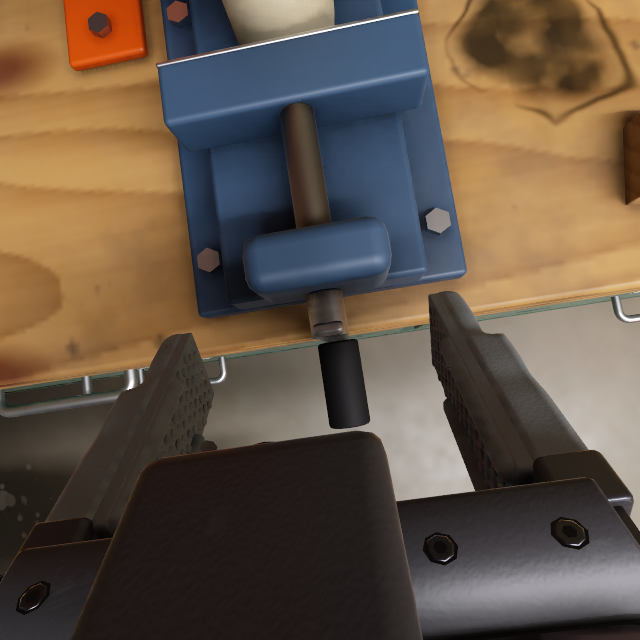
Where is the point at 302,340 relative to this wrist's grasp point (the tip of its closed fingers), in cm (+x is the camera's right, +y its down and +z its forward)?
(-0.9, 0.3, 10.7)

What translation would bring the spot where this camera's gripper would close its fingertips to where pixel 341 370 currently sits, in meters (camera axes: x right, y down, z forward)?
(0.013, 0.017, 0.070)

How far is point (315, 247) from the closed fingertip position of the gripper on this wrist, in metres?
0.04

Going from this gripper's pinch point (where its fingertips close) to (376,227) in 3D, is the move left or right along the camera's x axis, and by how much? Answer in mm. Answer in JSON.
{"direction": "right", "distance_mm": 24}

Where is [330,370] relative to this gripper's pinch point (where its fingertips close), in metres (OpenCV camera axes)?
(0.007, 0.017, 0.072)

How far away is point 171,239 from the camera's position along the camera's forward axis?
26.8 centimetres

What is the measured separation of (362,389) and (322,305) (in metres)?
0.07

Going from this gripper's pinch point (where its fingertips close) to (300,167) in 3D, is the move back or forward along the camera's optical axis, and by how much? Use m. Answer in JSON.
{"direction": "forward", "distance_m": 0.035}

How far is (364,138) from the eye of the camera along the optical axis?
22.1 cm

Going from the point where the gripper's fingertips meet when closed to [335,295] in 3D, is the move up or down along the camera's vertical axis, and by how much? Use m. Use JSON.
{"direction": "up", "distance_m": 0.020}

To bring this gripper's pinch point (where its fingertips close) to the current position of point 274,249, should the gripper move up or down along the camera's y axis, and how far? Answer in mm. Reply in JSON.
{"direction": "up", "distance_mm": 37}

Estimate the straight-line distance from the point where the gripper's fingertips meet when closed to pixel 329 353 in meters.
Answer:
0.07

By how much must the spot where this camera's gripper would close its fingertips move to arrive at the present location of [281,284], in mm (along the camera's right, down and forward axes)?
(-13, -23, 17)

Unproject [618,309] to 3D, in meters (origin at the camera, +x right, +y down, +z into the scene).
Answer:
(0.385, -0.014, 0.572)

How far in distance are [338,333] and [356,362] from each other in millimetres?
54

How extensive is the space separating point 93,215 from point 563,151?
0.28 meters

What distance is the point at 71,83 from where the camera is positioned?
0.930 feet

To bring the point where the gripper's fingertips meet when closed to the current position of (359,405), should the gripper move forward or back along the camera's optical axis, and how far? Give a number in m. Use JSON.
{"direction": "forward", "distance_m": 0.070}

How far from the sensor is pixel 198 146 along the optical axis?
0.22 metres

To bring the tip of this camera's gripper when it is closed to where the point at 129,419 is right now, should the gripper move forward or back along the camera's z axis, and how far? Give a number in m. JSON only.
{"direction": "back", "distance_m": 0.042}
